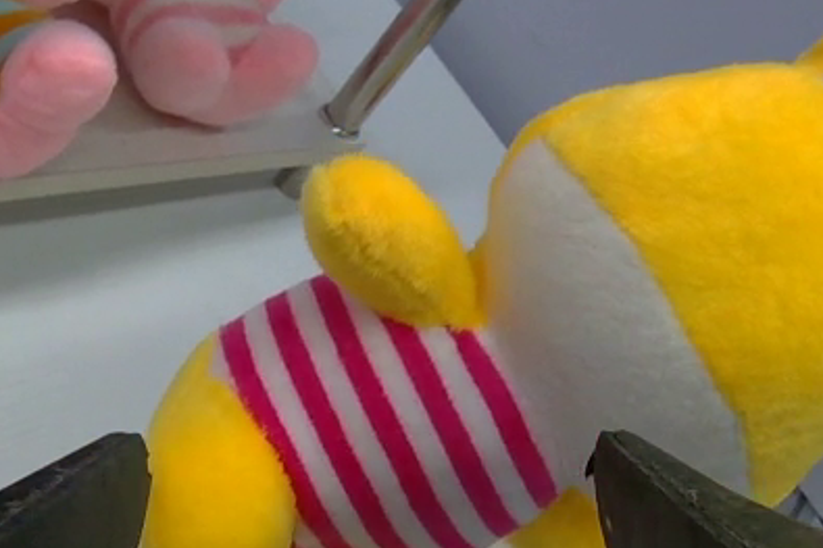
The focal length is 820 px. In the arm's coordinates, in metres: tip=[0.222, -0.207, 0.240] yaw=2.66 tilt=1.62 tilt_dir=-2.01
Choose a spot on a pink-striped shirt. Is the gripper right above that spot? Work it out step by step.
Pink-striped shirt: pixel (392, 421)
Going straight down, the gripper lands at: (298, 508)
Offset right in the picture ≈ 0.009 m
Offset up in the picture ≈ 0.013 m
Picture right, in the arm's axes = (cos(yaw), sin(yaw)) = (cos(2.66), sin(2.66)) = (-0.886, 0.463)
Picture up, in the arm's axes = (-sin(yaw), cos(yaw)) = (-0.463, -0.886)
Move = offset right × picture right + offset up × picture up = 0.009 × (-0.886, 0.463) + 0.013 × (-0.463, -0.886) = (-0.014, -0.007) m
Target = tip + move = (0.222, -0.207) + (-0.014, -0.007) = (0.208, -0.214) m
Length of the move = √((-0.014)² + (-0.007)²) = 0.016 m
Lined up (within 0.02 m)? 0.016 < 0.02, so yes
